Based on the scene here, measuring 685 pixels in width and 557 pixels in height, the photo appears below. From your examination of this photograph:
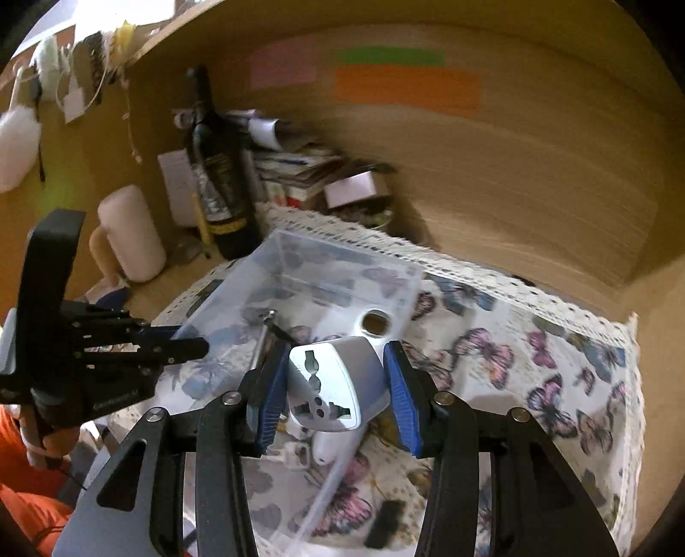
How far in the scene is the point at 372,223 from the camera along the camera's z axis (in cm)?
35.3

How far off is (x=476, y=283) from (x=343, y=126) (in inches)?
11.82

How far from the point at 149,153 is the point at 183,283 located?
23.4cm

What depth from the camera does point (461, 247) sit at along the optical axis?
381 mm

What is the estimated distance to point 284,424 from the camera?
0.198 meters

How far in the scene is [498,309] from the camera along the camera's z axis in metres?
0.284

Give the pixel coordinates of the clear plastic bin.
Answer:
[334,261]

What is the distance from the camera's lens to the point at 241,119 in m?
0.285

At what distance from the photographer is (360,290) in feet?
0.960

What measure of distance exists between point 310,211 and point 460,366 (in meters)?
0.271

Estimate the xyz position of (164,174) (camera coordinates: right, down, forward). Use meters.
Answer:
(-0.298, -0.191, 0.359)

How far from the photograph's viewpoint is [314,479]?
0.167 metres

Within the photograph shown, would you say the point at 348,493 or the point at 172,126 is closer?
the point at 348,493

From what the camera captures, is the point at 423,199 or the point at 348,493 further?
the point at 423,199

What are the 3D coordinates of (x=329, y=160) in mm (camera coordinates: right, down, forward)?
(-10, -172, 338)

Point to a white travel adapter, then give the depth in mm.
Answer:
(335, 386), 98 mm

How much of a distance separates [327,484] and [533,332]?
27.8 centimetres

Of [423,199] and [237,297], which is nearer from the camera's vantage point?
[237,297]

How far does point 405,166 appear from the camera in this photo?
35.2 cm
